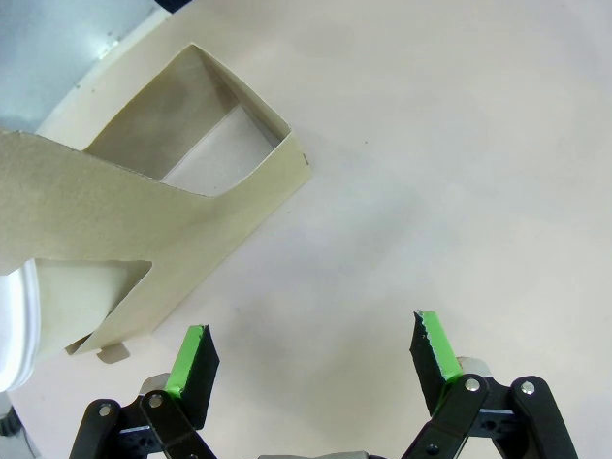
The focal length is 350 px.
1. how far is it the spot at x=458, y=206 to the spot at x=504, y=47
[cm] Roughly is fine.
15 centimeters.
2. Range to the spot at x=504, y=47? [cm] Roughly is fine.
23 centimeters.
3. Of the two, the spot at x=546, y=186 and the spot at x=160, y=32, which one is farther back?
The spot at x=160, y=32.
